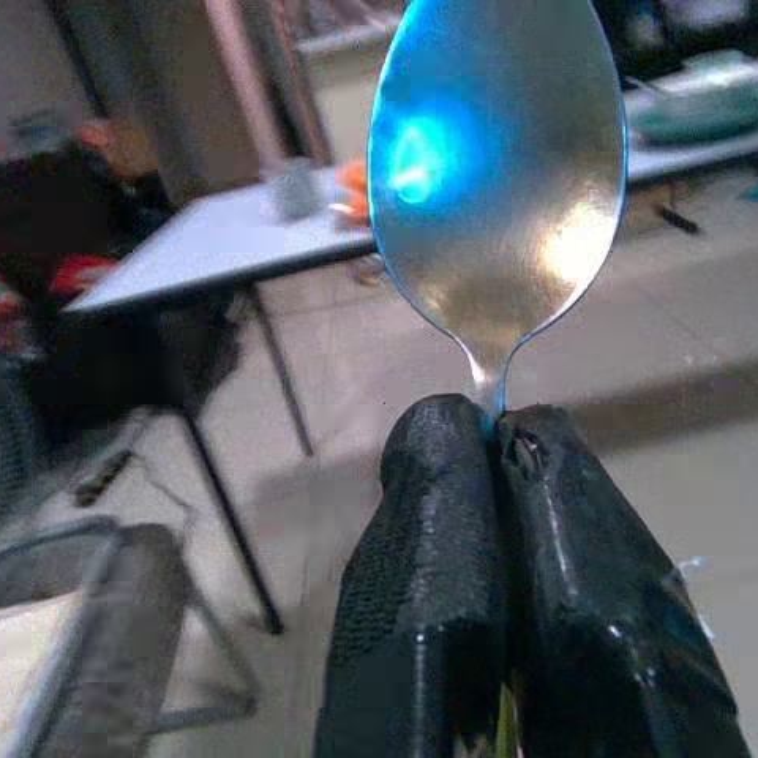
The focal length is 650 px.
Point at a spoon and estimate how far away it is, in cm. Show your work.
Location: (496, 166)
Opposite edges: (368, 186), (624, 186)
Size in the image = 624 - 368 = 256 px
Real size ~ 4.6 cm
Distance = focal length * real size / size in the image = 650 * 4.6 / 256 = 11.7 cm
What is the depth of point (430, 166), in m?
0.114
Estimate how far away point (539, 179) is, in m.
0.111
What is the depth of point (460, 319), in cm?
11.4
